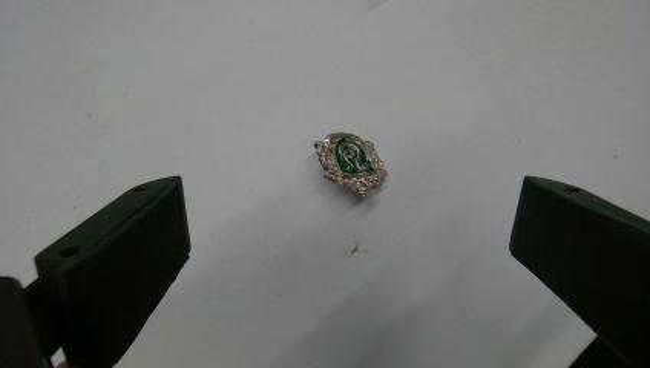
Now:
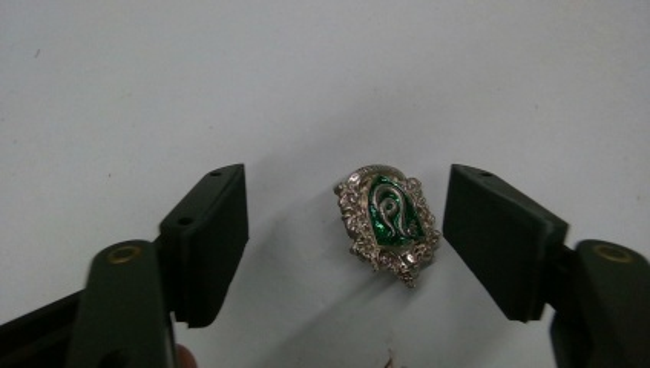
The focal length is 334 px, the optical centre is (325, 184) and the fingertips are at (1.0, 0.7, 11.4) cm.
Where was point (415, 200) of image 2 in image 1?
[368, 152]
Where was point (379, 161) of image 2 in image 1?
[344, 130]
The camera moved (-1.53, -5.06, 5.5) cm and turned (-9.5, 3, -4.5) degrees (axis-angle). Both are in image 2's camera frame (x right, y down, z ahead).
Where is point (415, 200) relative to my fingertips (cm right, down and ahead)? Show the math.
In image 1: (368, 152)
Lens distortion: small
With the camera's turn undone = (368, 152) rotated by (9.5, -3, 4.5) degrees = (356, 98)
Shift in y = 98 − 200 = -102 px
Pixels from centre = 98 − 184 = -86 px
Depth = (focal length × move down − pixels from centre × move ahead) ÷ shift = (334 × (-5.06) − (-86) × 5.5) ÷ (-102) = (-1690.04 − (-473)) ÷ (-102) = -1217.04 ÷ (-102) = 11.9 cm
Right of the camera = (x − centre x) × depth ÷ focal length = (415 − 325) × 11.9 ÷ 334 = 3.2 cm
Down from the camera = (y − centre y) × depth ÷ focal length = (200 − 184) × 11.9 ÷ 334 = 0.6 cm
From the fingertips = (right, down, depth) − fingertips = (3.2, 0.6, 11.9) − (1.0, 0.7, 11.4) = (2.2, -0.1, 0.5) cm
Is that point where the fingertips would close? maybe
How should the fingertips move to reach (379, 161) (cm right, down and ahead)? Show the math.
In image 1: (344, 130)
Lens distortion: small
With the camera's turn undone = (344, 130) rotated by (9.5, -3, 4.5) degrees = (333, 72)
Shift in y = 72 − 161 = -89 px
Pixels from centre = 72 − 184 = -112 px
Depth = (focal length × move down − pixels from centre × move ahead) ÷ shift = (334 × (-5.06) − (-112) × 5.5) ÷ (-89) = (-1690.04 − (-616)) ÷ (-89) = -1074.04 ÷ (-89) = 12.1 cm
Right of the camera = (x − centre x) × depth ÷ focal length = (379 − 325) × 12.1 ÷ 334 = 2.0 cm
Down from the camera = (y − centre y) × depth ÷ focal length = (161 − 184) × 12.1 ÷ 334 = -0.8 cm
From the fingertips = (right, down, depth) − fingertips = (2.0, -0.8, 12.1) − (1.0, 0.7, 11.4) = (1.0, -1.5, 0.7) cm
Is that point where the fingertips would close? maybe
